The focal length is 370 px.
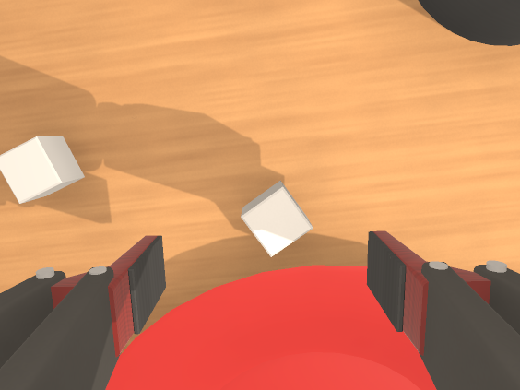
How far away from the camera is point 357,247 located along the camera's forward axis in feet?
0.616

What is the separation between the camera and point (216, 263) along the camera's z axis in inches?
7.47

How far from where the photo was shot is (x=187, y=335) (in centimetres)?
17.6

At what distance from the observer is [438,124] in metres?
0.177

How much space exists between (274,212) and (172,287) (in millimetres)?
73

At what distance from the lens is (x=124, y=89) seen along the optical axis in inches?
6.89

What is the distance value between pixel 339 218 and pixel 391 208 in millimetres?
26

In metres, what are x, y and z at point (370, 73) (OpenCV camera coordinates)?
(0.052, -0.057, 0.173)

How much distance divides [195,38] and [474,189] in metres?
0.154

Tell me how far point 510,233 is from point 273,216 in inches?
4.77

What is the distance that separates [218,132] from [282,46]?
0.050 meters

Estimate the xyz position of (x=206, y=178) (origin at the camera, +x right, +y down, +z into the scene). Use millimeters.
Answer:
(-27, -8, 182)

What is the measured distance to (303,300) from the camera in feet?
0.572

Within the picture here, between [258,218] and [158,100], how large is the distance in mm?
75

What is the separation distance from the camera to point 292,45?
171mm

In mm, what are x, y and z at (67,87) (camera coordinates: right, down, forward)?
(-94, -52, 175)

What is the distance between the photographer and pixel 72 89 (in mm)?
175

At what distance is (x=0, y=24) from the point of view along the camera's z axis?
170 mm
